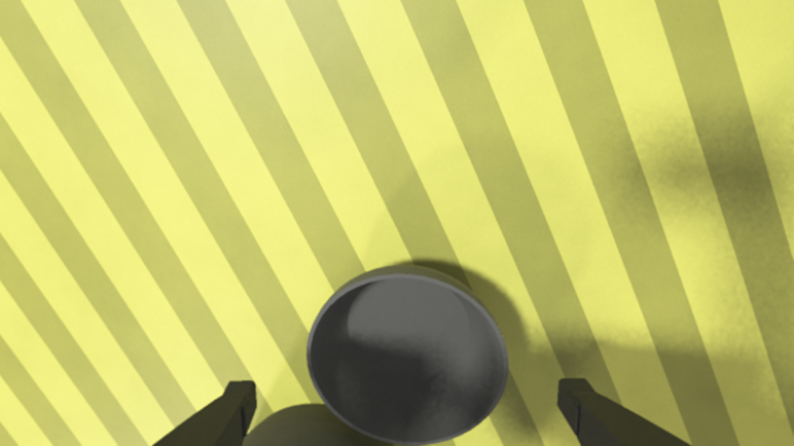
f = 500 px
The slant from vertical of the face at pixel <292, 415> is 16 deg.
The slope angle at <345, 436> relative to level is 79 deg.
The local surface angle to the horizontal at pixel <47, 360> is 0 deg.
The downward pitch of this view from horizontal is 69 deg.
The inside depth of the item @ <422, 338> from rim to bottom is 1.1 inches.
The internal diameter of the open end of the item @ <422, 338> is 3.2 inches.
